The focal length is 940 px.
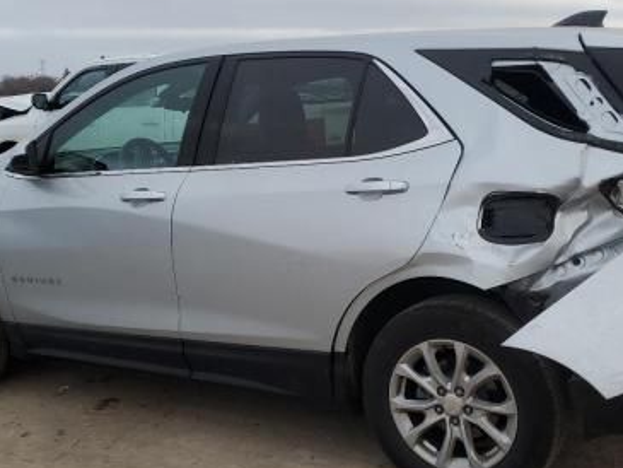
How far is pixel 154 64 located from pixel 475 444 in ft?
7.64

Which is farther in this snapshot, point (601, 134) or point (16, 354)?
point (16, 354)

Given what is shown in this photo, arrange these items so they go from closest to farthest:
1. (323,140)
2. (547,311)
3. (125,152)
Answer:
(547,311) < (323,140) < (125,152)

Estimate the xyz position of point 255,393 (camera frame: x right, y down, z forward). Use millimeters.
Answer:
(-298, 846, 4967)

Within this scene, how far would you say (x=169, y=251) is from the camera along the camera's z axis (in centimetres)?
415

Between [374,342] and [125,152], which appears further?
[125,152]

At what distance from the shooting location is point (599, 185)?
126 inches

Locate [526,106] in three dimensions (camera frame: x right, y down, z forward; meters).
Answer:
(0.79, -0.47, 3.43)

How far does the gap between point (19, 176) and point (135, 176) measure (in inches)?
32.8

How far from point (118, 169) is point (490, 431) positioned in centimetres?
215

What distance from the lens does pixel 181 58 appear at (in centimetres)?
440

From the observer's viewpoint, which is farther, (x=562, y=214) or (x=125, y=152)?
(x=125, y=152)

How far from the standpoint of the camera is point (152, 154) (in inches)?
173

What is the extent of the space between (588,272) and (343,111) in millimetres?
1205

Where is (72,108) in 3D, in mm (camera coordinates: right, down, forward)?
(-1182, -621, 4689)

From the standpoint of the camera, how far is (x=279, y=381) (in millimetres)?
3979

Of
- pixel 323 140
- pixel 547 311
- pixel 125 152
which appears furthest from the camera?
pixel 125 152

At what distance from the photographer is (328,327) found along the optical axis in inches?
148

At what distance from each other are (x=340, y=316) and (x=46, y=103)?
8061mm

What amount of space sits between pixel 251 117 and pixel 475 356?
1.45 m

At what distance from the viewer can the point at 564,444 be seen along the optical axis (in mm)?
3359

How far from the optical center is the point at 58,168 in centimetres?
469

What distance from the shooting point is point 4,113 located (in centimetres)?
1354
